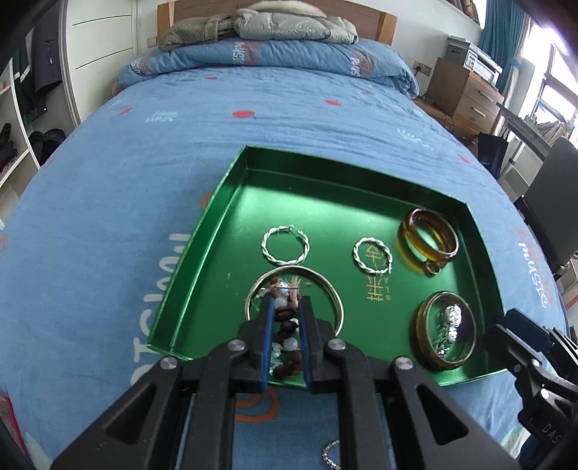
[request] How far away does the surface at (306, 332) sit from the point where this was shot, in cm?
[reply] approximately 8.7cm
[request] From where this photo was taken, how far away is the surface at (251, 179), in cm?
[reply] approximately 24.4cm
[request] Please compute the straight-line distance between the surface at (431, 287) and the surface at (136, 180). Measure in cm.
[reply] approximately 36.5cm
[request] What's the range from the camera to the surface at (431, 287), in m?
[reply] approximately 0.183m
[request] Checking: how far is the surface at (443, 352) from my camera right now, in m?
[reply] approximately 0.135m
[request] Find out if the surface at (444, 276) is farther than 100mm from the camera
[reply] yes
